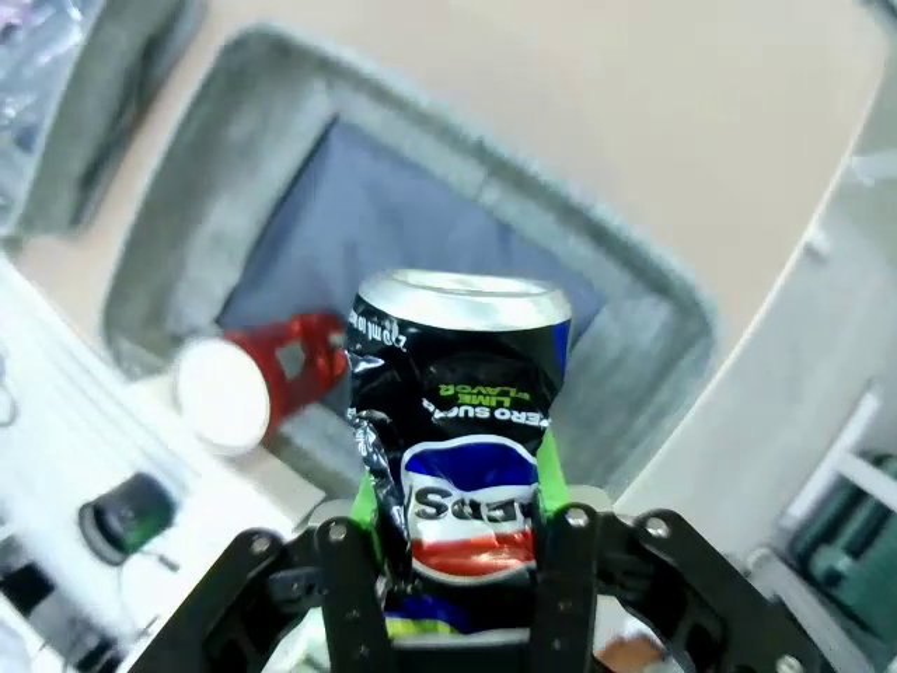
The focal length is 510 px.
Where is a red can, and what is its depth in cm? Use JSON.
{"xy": [247, 379], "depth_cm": 20.4}
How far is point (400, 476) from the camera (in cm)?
11.5
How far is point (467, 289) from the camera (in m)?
0.117
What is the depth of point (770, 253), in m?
0.233
